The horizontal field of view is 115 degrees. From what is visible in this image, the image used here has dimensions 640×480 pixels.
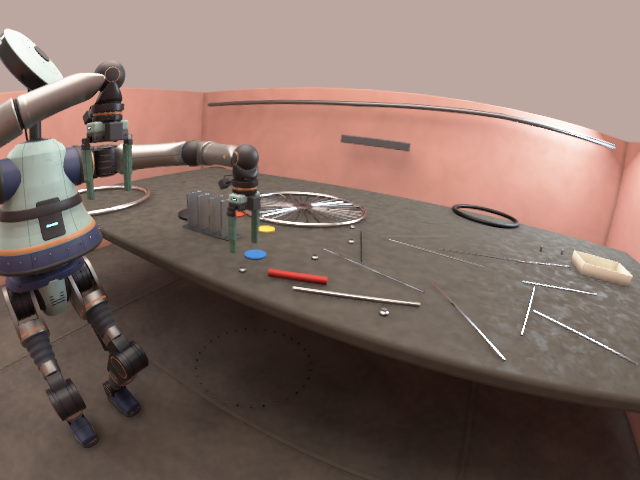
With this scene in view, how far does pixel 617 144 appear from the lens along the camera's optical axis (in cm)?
168.6

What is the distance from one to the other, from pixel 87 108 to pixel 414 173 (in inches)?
117.24

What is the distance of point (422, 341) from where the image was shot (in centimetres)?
62.5

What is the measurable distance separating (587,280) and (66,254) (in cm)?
179.7

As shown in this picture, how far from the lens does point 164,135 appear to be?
303.8cm

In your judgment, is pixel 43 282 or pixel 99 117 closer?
pixel 99 117

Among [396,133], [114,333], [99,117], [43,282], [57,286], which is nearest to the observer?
[99,117]

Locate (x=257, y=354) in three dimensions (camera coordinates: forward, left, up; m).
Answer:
(1.614, 0.336, -0.616)

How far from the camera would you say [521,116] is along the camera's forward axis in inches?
80.39

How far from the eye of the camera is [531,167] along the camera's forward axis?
6.950 ft

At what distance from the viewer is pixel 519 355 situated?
0.57 m

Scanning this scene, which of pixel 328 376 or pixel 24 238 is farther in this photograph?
pixel 328 376

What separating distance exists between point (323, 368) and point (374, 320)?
99.9 centimetres

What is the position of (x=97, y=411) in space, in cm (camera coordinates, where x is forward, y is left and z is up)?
(103.6, 100.0, -77.1)

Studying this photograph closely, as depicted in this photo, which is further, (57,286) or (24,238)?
(57,286)

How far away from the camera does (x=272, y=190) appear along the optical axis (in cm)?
191.9

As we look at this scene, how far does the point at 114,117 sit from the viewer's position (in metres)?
0.48

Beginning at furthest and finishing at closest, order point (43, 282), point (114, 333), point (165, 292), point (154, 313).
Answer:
point (165, 292)
point (154, 313)
point (114, 333)
point (43, 282)

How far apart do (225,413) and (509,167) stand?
2564mm

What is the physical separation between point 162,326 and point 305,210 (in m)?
1.13

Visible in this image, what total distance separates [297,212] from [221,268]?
2.206ft

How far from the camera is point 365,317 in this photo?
0.70m

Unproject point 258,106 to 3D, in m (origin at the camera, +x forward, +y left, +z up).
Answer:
(3.081, 0.642, 1.394)
